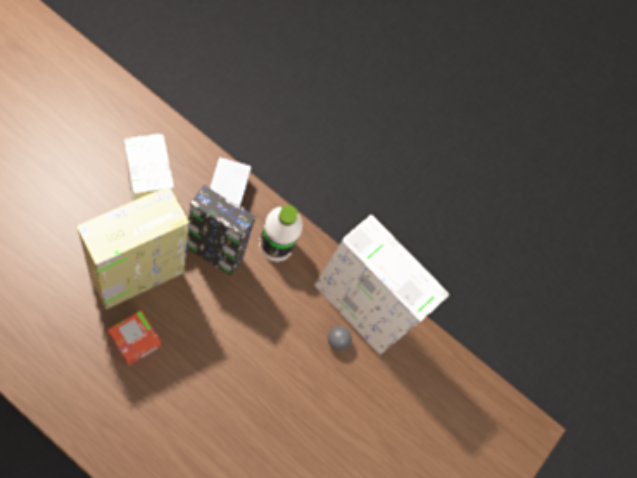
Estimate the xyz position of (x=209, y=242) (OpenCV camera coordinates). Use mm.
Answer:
(-172, 6, 1214)

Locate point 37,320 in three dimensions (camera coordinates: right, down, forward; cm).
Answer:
(-44.9, 13.0, 119.9)

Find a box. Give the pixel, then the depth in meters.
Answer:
[135,247], 1.052 meters

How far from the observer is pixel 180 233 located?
3.608 ft

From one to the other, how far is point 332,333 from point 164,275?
287mm

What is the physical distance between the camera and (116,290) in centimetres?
117.2

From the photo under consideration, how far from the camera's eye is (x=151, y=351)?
1.210m

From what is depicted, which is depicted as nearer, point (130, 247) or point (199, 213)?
point (130, 247)

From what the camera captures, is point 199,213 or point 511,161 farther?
point 511,161

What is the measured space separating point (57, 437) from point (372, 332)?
1.702 ft

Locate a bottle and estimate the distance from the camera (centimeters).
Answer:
(280,233), 122.4 centimeters

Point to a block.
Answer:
[230, 180]

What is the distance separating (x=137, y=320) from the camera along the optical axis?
120.0cm

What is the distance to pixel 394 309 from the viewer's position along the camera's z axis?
1141mm

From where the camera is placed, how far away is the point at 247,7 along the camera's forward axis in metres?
2.233

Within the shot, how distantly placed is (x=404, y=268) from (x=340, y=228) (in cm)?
91.4

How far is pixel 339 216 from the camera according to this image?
80.50 inches

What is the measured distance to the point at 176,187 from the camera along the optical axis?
1.331 m

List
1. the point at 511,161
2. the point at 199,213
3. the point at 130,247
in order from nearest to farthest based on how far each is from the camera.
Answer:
1. the point at 130,247
2. the point at 199,213
3. the point at 511,161

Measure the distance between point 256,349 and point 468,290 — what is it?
3.033 ft
